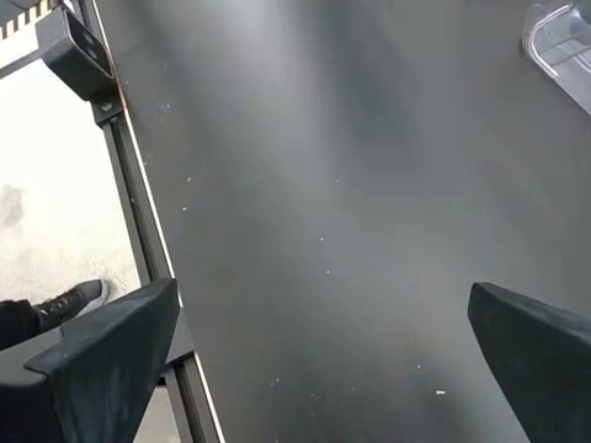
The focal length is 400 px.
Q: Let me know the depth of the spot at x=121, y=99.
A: around 30.4 centimetres
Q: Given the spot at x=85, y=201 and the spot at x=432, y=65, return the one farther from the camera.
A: the spot at x=85, y=201
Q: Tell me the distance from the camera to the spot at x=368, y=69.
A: around 26.3 centimetres
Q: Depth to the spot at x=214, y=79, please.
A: around 29.1 centimetres
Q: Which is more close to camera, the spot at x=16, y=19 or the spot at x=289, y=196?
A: the spot at x=289, y=196
